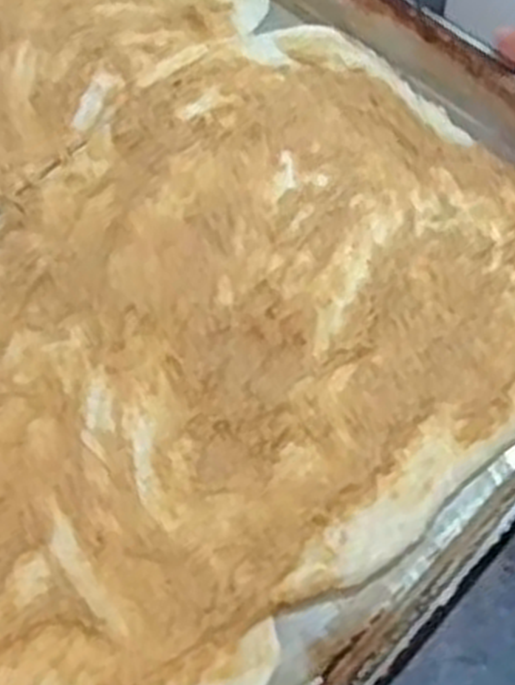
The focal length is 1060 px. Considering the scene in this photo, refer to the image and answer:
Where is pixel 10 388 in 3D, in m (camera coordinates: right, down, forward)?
(-0.081, 0.015, 0.349)

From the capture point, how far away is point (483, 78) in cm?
39.9

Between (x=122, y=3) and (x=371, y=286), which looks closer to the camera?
(x=371, y=286)

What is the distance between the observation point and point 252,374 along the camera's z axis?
356 millimetres

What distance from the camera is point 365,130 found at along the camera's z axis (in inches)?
15.76

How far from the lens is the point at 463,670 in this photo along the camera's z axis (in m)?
1.274

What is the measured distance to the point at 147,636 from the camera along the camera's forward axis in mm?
314

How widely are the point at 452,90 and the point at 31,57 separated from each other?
6.69 inches

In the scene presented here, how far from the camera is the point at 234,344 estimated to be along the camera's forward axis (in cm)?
36.0

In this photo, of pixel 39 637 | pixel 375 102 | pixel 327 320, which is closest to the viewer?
pixel 39 637

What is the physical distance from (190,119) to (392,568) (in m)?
0.183

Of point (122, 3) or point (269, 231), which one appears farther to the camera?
point (122, 3)

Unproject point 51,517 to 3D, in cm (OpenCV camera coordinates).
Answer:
(-6.2, 5.2, 32.6)

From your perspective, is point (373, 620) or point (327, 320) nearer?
point (373, 620)

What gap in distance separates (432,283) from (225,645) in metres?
0.141

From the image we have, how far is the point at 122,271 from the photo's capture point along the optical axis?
37.5 centimetres

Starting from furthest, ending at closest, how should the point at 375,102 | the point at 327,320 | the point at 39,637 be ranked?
1. the point at 375,102
2. the point at 327,320
3. the point at 39,637

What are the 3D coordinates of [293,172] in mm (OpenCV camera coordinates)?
(13, -63, 391)

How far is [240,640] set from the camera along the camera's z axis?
1.033ft

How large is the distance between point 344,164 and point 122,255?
0.089 m

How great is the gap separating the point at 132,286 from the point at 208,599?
0.370 ft

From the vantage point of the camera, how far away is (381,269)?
37.2cm
